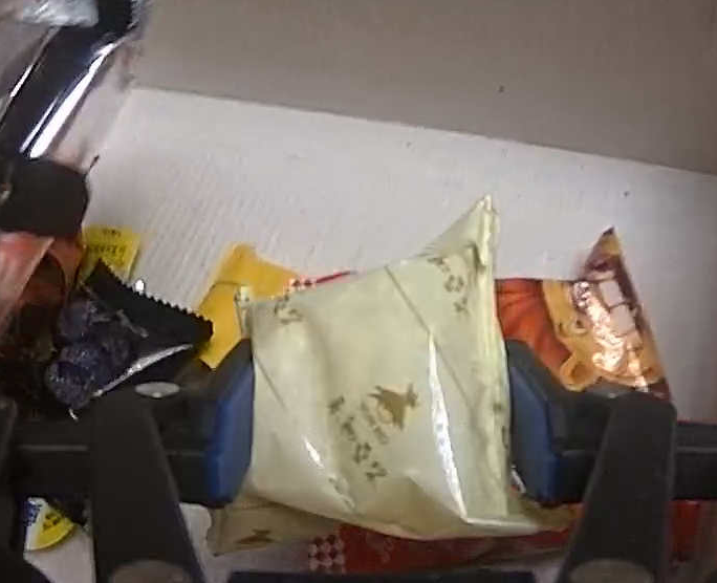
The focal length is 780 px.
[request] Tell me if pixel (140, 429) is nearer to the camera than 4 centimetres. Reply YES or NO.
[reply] NO
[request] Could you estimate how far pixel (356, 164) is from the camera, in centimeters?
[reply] 28.3 centimetres
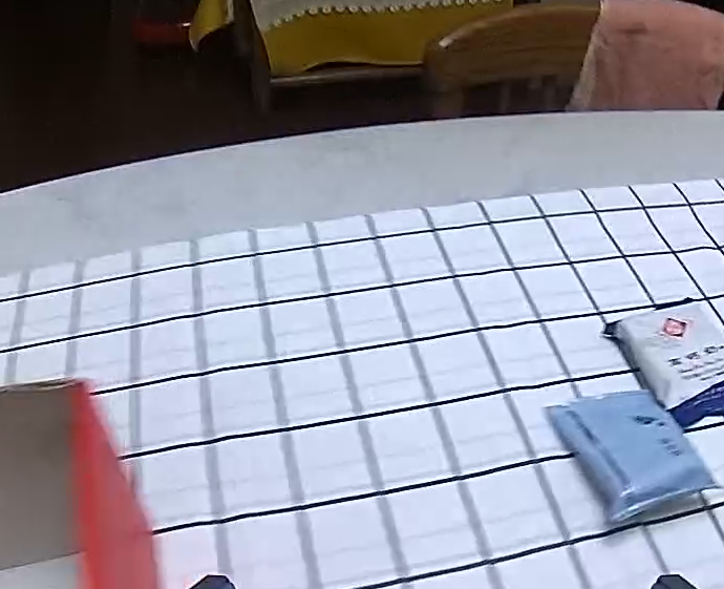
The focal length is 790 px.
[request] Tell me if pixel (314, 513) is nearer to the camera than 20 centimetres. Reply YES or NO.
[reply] NO
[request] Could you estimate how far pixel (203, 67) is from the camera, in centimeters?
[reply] 234.3 centimetres
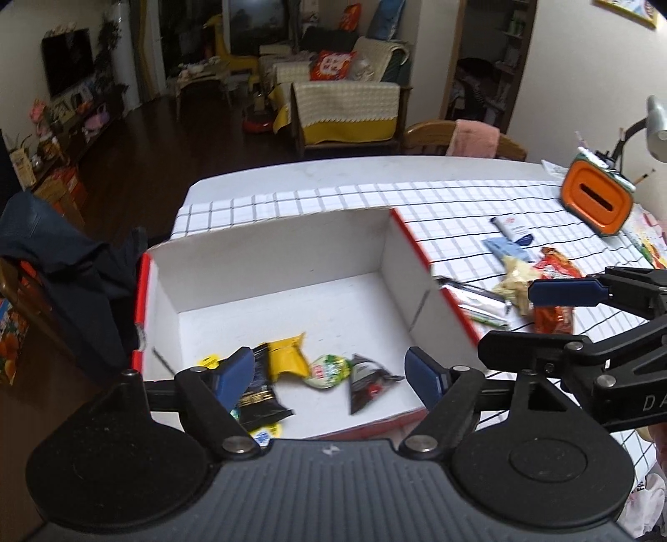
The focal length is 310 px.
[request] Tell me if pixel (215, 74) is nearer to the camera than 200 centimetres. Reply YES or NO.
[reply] NO
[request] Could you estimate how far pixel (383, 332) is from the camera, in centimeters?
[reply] 35.5 centimetres
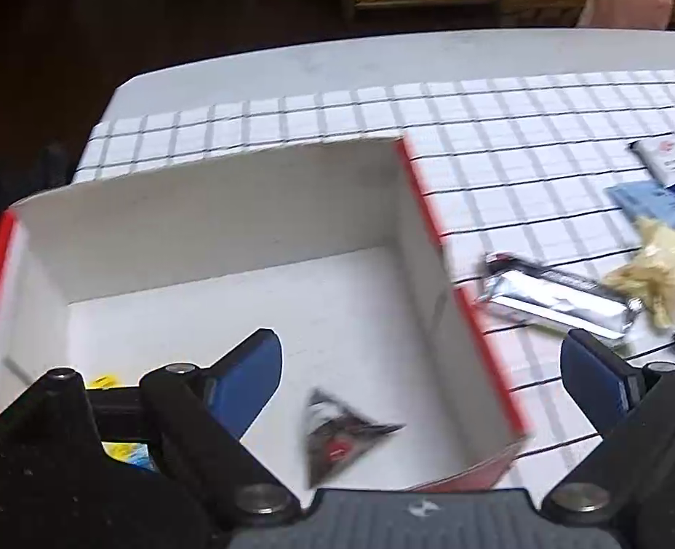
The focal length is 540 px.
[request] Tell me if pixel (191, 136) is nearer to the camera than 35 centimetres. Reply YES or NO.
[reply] NO
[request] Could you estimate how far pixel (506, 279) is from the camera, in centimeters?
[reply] 37.6 centimetres
